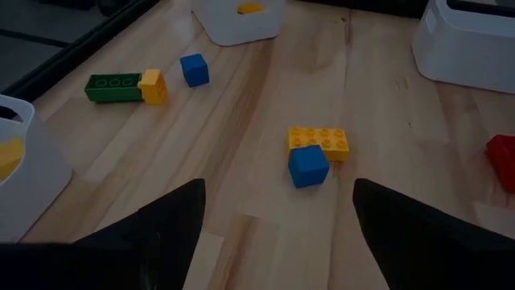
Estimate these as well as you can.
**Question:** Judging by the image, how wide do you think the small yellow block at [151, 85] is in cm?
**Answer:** 3.4 centimeters

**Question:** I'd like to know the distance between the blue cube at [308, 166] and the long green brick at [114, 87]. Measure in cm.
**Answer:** 25.7 centimeters

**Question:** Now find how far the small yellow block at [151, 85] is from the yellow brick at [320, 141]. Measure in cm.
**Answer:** 20.9 centimeters

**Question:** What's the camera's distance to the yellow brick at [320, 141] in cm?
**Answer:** 28.2 centimeters

